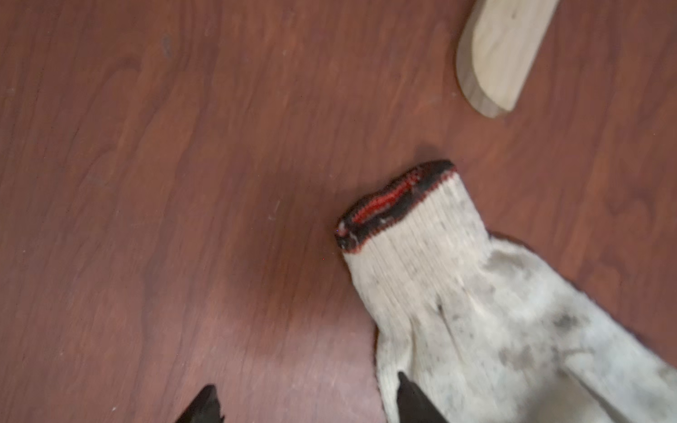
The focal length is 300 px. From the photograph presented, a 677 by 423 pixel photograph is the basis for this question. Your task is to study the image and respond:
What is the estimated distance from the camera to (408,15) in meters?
0.148

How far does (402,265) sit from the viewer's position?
142mm

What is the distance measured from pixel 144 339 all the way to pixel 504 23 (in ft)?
0.686

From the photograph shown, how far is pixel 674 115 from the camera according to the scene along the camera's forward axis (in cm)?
16.5

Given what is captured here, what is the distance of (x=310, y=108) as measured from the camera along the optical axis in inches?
5.59

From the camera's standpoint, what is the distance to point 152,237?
0.439 feet

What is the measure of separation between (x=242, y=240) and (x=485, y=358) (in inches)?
4.84

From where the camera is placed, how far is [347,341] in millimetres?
146

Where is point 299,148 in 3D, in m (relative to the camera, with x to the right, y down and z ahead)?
(-0.019, -0.027, 0.142)

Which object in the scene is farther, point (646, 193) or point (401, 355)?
point (646, 193)

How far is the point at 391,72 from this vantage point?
0.147 m

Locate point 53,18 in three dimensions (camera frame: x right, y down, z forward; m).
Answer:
(-0.127, -0.081, 0.128)

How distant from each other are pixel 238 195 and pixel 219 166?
1.5 centimetres

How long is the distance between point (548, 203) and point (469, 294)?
5.9 cm

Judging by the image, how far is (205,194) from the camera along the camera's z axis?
13.7 cm

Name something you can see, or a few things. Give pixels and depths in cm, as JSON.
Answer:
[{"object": "bench", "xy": [72, 176], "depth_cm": 12.9}, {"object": "red-cuffed glove", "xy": [496, 331], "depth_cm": 14.6}]

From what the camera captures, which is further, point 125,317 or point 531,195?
point 531,195

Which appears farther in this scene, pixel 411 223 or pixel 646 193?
pixel 646 193
